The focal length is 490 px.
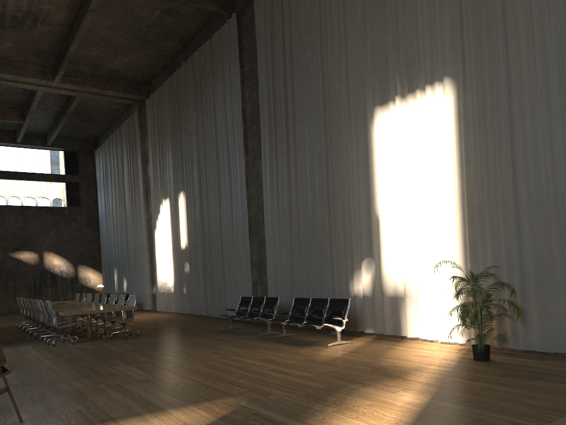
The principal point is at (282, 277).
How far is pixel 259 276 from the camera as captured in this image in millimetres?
13476

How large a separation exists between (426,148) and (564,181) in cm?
249

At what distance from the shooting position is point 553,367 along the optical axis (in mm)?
6175

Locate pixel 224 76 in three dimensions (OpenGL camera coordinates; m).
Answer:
(-1.73, 5.93, -14.27)

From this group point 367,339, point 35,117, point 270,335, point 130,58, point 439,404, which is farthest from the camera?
point 35,117

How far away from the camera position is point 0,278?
25023mm

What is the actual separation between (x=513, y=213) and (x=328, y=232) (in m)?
4.22

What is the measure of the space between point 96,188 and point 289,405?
2593cm

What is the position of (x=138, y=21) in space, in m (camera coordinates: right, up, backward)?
(-4.47, 7.93, -15.02)

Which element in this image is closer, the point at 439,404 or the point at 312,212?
the point at 439,404

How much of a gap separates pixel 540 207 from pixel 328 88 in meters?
5.42

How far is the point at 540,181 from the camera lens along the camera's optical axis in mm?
6782

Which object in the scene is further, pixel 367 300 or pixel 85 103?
pixel 85 103

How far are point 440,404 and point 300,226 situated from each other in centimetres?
726

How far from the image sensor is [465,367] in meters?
6.44

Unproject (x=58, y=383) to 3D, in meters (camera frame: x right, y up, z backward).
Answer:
(-3.15, -1.47, -6.81)

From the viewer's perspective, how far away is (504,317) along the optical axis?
6.67 metres

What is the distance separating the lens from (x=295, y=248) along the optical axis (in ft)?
38.4

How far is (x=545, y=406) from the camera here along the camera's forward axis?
180 inches

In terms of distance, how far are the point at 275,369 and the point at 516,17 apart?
6.09 metres

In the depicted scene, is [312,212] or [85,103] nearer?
[312,212]

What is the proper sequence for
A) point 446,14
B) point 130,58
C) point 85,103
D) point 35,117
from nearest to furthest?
point 446,14, point 130,58, point 85,103, point 35,117

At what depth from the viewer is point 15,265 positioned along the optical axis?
25.4m
